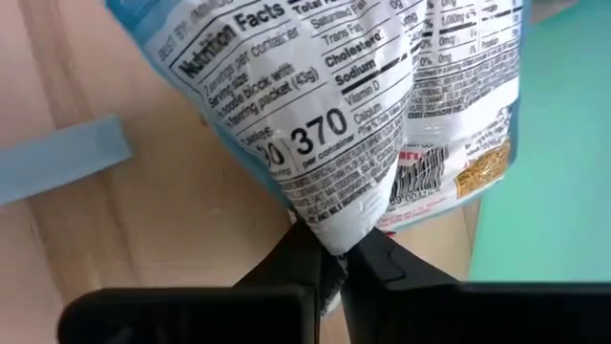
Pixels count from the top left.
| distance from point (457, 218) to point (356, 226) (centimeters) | 11.7 |
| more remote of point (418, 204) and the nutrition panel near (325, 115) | point (418, 204) |
